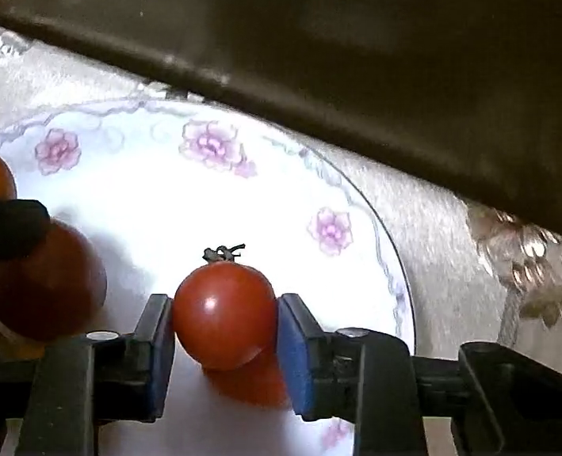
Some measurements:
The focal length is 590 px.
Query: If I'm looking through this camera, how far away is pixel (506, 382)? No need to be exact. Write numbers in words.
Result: three inches
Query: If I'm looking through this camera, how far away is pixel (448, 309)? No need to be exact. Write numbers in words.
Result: nine inches
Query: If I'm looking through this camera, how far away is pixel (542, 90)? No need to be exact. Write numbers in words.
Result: eight inches
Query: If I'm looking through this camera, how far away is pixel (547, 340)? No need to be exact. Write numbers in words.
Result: nine inches
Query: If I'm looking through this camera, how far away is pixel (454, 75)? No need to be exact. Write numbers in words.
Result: eight inches
